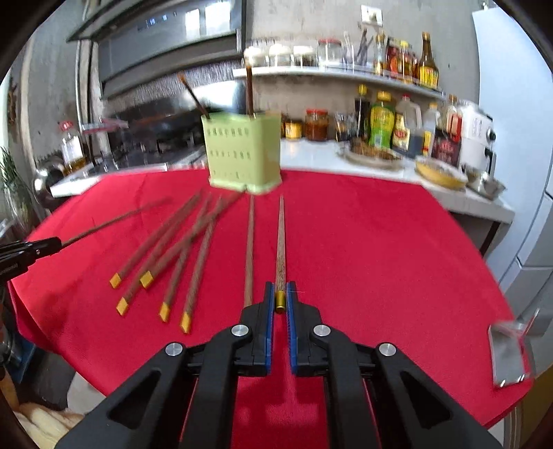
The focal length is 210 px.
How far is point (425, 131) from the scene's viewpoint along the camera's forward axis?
23.87 inches

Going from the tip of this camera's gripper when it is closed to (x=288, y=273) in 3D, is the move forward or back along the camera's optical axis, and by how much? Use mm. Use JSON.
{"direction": "forward", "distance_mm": 89}

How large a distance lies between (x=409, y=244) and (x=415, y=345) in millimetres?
151

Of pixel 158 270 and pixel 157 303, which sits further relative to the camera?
pixel 158 270

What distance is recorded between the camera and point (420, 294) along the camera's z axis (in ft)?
0.604

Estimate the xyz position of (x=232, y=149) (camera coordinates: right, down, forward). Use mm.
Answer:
(-82, -152, 348)

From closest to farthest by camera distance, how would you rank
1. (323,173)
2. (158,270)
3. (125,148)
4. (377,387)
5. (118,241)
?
1. (377,387)
2. (158,270)
3. (118,241)
4. (323,173)
5. (125,148)

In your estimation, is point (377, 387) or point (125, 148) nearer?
point (377, 387)

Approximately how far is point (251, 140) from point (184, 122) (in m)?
0.470

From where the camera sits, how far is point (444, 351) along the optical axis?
12.8 centimetres

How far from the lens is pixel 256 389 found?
4.87 inches

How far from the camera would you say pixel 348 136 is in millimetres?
725

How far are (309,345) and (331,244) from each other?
7.76 inches

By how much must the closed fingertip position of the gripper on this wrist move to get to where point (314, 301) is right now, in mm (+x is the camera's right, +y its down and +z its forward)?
(31, 24, 59)

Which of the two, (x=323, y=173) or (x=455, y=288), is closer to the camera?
(x=455, y=288)

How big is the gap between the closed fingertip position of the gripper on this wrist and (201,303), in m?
0.097

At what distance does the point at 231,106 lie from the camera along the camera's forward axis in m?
0.782

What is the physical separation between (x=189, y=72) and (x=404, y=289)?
108.8 cm

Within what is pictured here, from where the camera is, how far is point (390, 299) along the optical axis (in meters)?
0.185

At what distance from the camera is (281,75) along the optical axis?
680 millimetres

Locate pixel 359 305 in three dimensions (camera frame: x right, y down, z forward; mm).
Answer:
(76, 65, 182)

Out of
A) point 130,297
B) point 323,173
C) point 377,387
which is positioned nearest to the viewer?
point 377,387

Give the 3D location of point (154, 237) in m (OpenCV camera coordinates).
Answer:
(-0.177, 0.002, 0.267)

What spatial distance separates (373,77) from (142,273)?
0.827m

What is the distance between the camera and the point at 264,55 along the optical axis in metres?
0.571

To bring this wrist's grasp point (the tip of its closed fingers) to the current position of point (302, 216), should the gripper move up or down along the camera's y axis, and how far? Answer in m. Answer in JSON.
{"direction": "up", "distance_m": 0.065}

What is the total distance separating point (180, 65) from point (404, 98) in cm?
95.0
